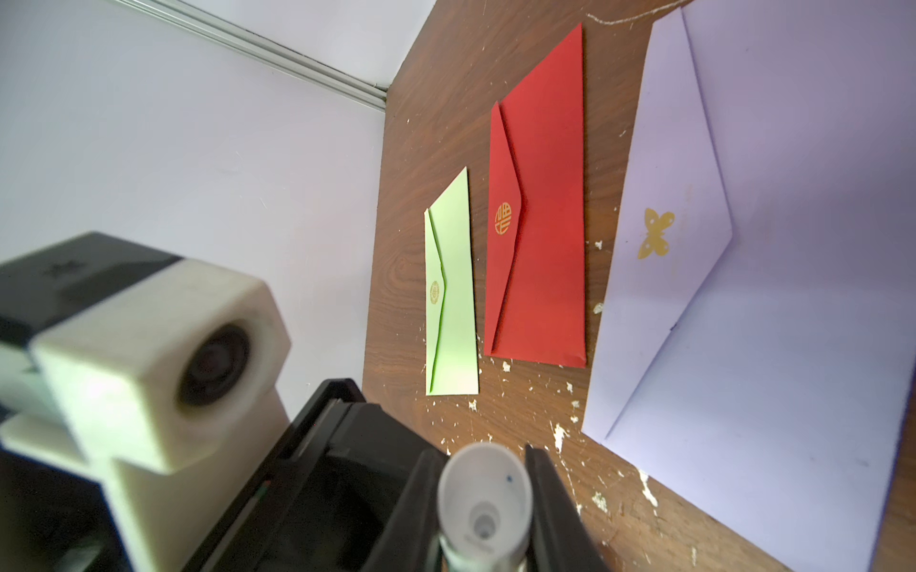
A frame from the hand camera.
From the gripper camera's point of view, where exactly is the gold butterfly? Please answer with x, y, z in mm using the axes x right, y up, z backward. (106, 25, -183)
